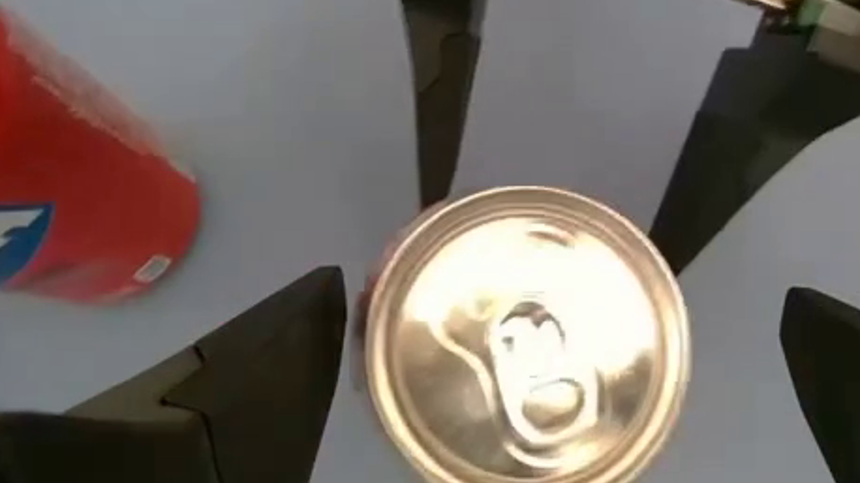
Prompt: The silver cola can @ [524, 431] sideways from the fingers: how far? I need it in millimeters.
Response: 10 millimeters left

